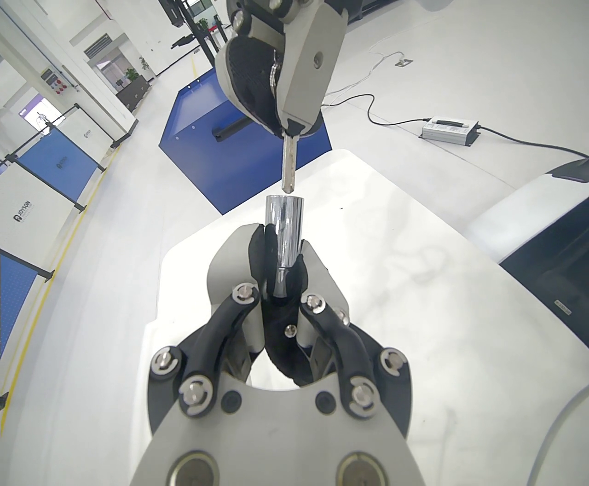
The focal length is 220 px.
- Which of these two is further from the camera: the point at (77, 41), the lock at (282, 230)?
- the point at (77, 41)
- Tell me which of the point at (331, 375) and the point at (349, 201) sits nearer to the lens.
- the point at (331, 375)
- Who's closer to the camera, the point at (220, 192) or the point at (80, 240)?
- the point at (220, 192)
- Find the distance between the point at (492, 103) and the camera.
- 123.6 centimeters
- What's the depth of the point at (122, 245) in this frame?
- 216.4 centimeters
